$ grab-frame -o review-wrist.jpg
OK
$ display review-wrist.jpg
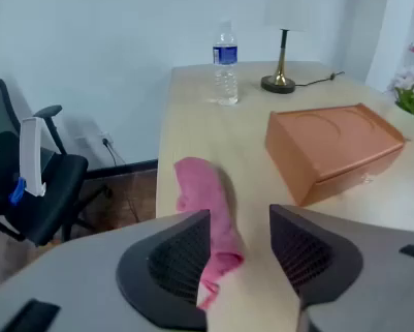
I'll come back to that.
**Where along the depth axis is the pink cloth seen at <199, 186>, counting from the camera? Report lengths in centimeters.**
21.4 cm

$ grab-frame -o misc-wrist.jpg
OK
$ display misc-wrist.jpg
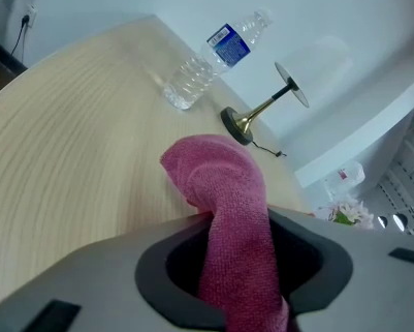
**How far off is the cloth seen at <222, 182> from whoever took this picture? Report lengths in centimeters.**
9.8 cm

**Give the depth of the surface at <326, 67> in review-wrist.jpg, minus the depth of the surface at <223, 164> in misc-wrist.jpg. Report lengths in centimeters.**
55.6 cm

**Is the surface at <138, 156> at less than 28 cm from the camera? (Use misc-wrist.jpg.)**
Yes

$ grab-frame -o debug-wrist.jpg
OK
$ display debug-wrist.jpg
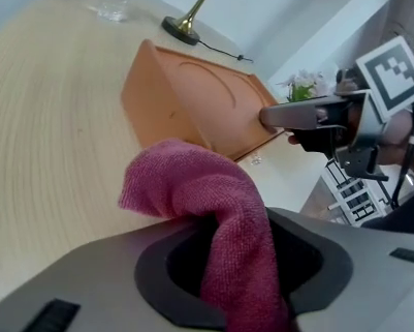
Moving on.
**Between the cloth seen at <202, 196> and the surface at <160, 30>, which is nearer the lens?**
The cloth seen at <202, 196>

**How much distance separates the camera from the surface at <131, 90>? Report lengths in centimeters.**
15.4 cm

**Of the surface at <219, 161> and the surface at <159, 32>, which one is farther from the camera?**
The surface at <159, 32>

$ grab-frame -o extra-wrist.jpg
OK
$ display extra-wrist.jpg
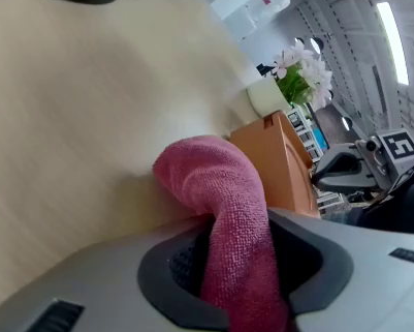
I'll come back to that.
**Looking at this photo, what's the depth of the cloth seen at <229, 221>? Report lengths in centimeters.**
8.7 cm

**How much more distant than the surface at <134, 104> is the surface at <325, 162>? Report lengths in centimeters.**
7.8 cm

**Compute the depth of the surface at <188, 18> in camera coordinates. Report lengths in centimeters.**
25.2 cm

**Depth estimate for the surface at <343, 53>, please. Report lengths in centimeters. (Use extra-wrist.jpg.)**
247.3 cm

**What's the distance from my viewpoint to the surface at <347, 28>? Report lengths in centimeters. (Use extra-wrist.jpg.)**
179.8 cm

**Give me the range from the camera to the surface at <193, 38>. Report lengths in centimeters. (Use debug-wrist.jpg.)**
37.4 cm

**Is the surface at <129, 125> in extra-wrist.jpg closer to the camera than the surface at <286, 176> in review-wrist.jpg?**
Yes

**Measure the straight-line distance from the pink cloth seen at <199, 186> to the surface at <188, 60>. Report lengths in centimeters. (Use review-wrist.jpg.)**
77.3 cm

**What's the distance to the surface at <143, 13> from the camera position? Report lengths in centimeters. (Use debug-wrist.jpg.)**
31.8 cm

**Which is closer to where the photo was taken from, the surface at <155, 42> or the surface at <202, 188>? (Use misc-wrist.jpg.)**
The surface at <202, 188>

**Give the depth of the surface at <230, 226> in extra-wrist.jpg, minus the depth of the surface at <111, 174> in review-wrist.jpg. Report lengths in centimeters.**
-115.2 cm

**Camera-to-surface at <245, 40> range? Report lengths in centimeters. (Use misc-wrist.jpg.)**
18.1 cm

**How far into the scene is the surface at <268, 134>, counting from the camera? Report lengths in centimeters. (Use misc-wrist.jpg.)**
86.5 cm

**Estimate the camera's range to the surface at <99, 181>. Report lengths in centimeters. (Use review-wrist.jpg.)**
123.9 cm

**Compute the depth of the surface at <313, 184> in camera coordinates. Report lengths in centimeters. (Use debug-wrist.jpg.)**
37.8 cm

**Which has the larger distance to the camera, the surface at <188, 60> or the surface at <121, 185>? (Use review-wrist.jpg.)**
The surface at <121, 185>

